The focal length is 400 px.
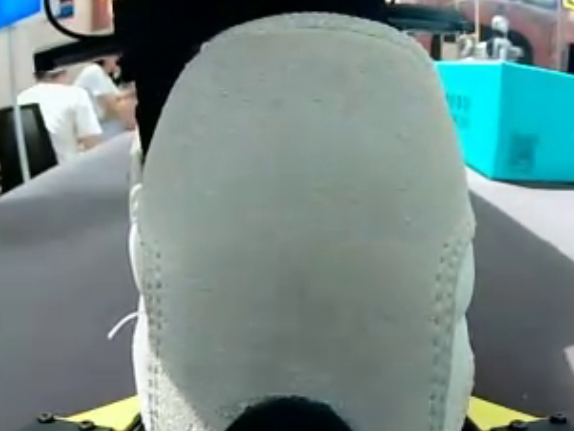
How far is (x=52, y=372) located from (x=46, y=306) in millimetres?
67

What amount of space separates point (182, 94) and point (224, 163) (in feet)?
0.050

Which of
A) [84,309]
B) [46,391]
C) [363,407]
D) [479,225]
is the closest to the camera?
[363,407]

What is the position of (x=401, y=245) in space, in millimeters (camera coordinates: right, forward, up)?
(18, 63, -5)

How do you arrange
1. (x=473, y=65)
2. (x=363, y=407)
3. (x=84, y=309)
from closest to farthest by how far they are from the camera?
(x=363, y=407) < (x=84, y=309) < (x=473, y=65)

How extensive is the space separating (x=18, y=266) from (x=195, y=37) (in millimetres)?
255

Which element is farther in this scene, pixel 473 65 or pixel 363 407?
pixel 473 65

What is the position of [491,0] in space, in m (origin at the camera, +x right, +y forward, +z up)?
(3.144, 5.117, 3.482)

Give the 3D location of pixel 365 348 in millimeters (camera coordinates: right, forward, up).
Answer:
(13, 61, -21)

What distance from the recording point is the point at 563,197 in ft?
1.224

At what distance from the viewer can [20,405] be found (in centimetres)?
13.0

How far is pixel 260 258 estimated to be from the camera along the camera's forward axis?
0.062 m

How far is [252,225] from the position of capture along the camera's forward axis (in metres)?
0.063

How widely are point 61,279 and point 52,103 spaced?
164.1cm

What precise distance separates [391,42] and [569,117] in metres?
0.471

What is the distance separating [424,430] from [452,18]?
4.76 inches

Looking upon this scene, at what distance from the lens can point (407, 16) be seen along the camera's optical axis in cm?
11.1

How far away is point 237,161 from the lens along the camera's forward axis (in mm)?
64

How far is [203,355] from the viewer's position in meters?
0.063

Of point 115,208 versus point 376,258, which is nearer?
point 376,258

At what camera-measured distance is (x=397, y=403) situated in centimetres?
6.1

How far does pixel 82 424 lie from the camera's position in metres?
0.071

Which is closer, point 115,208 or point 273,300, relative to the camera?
point 273,300
